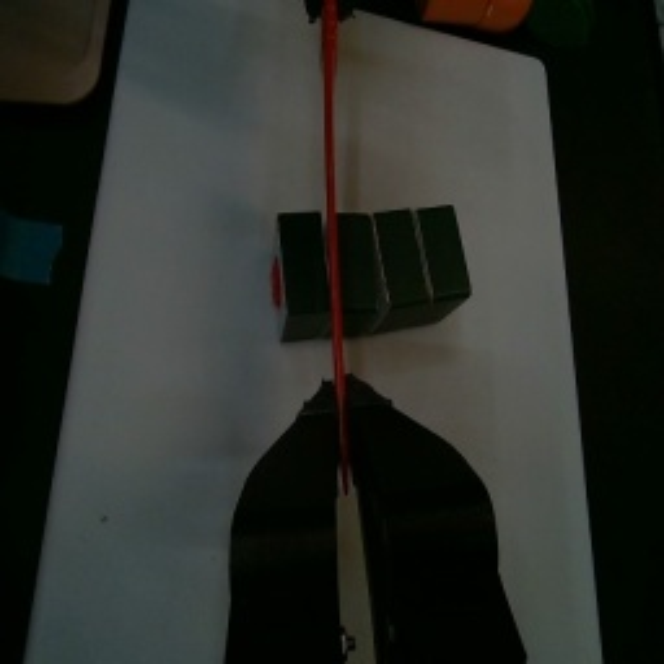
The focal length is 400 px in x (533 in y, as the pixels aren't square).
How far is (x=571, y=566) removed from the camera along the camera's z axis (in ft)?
0.61

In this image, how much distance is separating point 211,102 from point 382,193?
91mm

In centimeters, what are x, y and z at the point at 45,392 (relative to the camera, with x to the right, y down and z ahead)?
(-11.7, 1.6, 16.1)

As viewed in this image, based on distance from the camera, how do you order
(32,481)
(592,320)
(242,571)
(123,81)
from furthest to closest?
(592,320)
(123,81)
(32,481)
(242,571)

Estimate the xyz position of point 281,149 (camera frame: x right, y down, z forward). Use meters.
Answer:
(-0.025, -0.070, 0.197)

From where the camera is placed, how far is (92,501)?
15.7 centimetres

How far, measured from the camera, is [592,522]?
0.19m

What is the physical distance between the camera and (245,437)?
6.73 inches

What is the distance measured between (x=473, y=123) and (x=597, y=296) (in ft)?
0.32

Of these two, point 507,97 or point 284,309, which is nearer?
point 284,309

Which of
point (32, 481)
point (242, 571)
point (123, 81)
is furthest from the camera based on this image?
point (123, 81)

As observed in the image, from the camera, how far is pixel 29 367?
6.36 inches

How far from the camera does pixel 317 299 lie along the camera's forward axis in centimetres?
15.6

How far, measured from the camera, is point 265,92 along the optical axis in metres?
0.20

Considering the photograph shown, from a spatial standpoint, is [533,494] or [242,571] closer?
[242,571]

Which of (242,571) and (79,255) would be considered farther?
(79,255)

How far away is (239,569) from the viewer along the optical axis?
6.5 centimetres

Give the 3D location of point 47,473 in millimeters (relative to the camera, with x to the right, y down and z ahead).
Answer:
(-112, 40, 156)

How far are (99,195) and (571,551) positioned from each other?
251 millimetres

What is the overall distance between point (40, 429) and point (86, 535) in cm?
3.7

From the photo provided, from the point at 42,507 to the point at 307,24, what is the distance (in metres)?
0.21

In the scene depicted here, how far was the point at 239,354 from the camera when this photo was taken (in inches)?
6.96

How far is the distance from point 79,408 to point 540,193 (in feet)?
0.79
